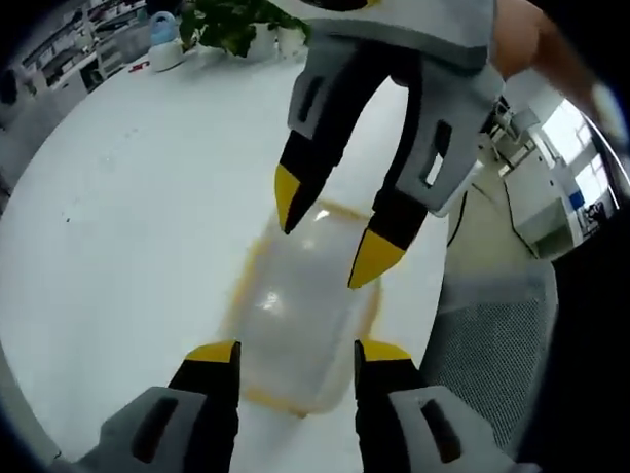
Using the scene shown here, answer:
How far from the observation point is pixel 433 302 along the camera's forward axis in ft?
0.846

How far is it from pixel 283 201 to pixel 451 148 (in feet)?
0.332

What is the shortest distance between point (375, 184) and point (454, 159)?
25.9 cm

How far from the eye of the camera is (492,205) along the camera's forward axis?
1522mm

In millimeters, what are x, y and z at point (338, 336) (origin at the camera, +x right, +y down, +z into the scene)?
(27, 110, 221)

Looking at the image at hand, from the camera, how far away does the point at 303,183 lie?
122 mm

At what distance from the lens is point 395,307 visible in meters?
0.245

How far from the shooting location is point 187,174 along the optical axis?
0.267 m

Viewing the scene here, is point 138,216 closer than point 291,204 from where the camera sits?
No

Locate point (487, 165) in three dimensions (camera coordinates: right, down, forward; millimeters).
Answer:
(1978, -824, 1806)

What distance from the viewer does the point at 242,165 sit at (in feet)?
0.943

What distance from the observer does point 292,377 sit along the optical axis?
19.4 cm

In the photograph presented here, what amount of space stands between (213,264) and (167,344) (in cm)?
11.2

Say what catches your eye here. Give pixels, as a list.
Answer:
- grey mesh chair (477,341)
- white round table (117,218)
- clear plastic container (292,312)

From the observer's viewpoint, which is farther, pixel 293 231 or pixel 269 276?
pixel 293 231

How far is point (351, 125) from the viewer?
0.108 metres

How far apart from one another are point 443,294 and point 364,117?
1.163ft

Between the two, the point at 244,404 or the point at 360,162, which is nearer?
the point at 244,404
